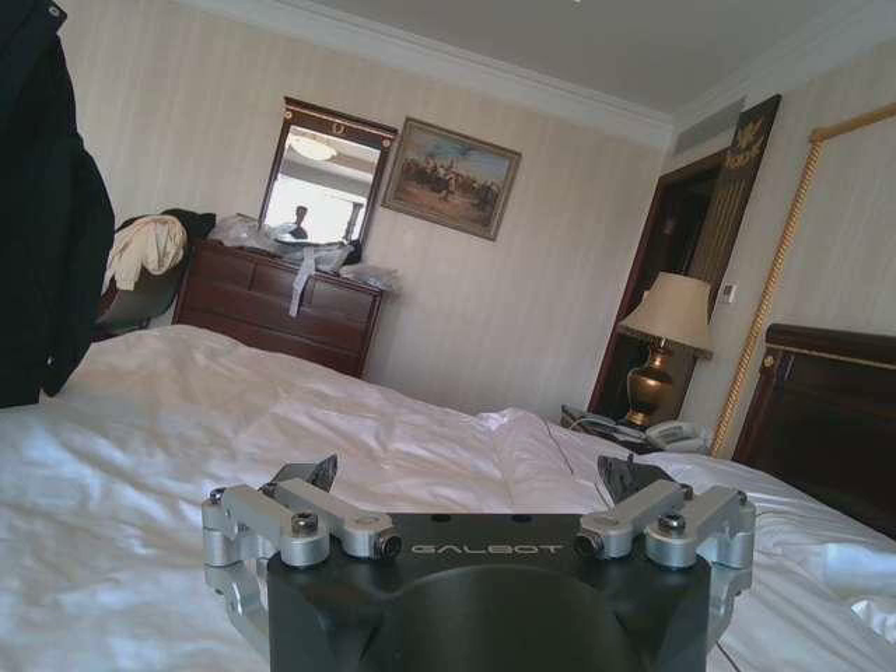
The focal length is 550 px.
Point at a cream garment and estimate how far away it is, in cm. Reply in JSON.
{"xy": [150, 244], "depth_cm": 291.3}
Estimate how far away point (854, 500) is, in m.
1.543
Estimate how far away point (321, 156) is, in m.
3.606
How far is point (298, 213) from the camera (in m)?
3.637
